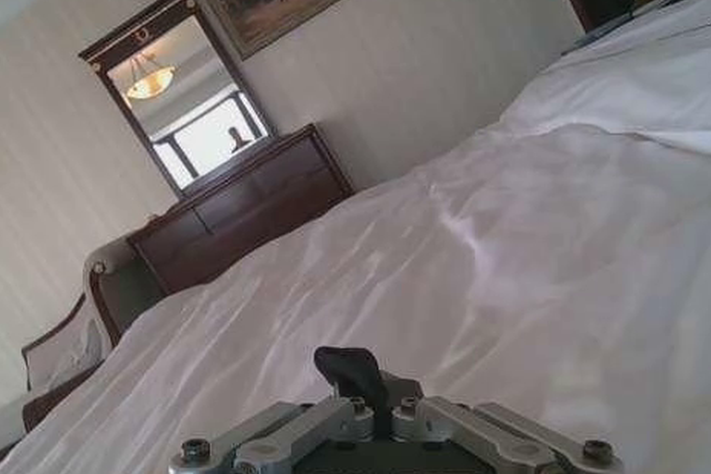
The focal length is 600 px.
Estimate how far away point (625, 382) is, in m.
0.324
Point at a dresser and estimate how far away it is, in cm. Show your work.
Location: (288, 181)
Edges: (147, 264), (330, 155)
Span in the image = √((330 - 147)² + (264 - 155)²) = 213 px
Actual span ≈ 111.1 cm
Distance from the camera = focal length × actual span / span in the image = 600 × 111.1 / 213 = 313.0 cm
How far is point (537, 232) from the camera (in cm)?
58.3
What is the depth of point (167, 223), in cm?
308.8
